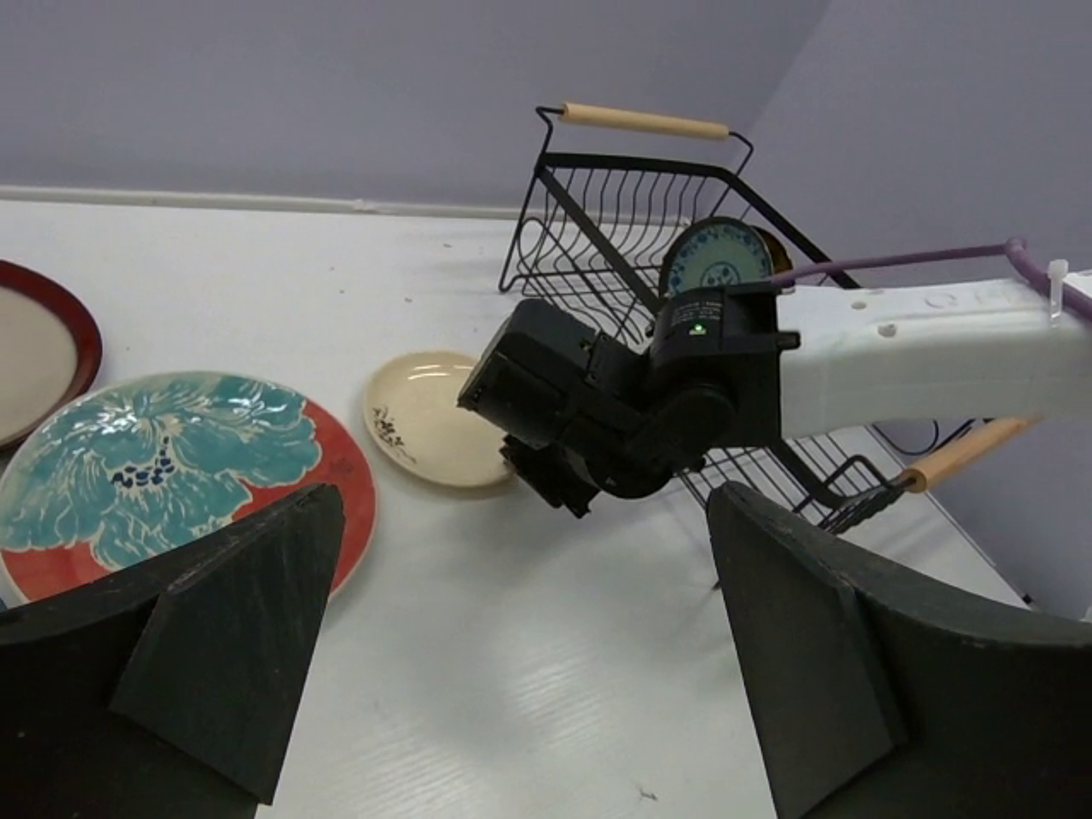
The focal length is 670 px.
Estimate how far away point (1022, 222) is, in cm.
70.5
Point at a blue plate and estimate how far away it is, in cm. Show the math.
Position in the image: (719, 251)
Edge pixels: (665, 261), (766, 244)
Apparent size = sqrt((766 - 665)^2 + (261 - 244)^2) = 102 px
Actual size ≈ 12.4 cm
Depth = focal length * actual size / apparent size = 670 * 12.4 / 102 = 81.5 cm
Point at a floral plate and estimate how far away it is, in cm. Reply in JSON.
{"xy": [149, 461], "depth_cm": 43.4}
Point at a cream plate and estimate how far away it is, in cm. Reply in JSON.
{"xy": [434, 439], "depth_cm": 55.1}
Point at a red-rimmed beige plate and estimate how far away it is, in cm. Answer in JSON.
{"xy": [52, 342], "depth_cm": 46.8}
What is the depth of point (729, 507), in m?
0.137
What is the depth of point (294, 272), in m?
0.624
